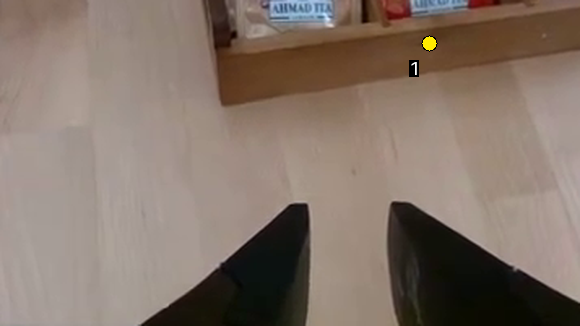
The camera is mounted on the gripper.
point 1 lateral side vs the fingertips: right
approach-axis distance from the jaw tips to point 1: 17.3 cm
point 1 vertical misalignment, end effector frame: up by 1.0 cm
